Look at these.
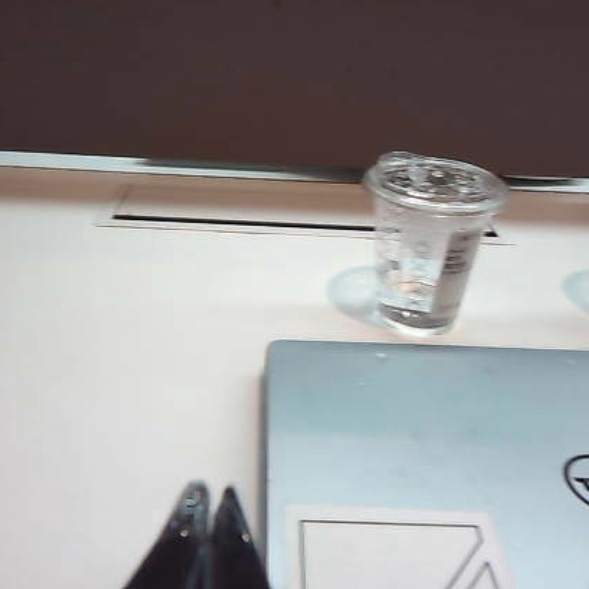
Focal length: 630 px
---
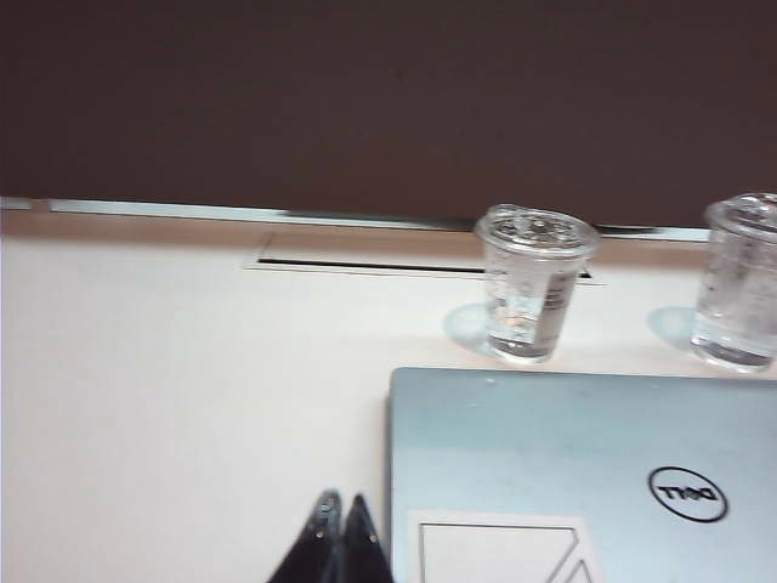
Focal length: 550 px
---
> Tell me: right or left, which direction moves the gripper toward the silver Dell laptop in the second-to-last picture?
right
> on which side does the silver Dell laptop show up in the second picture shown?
right
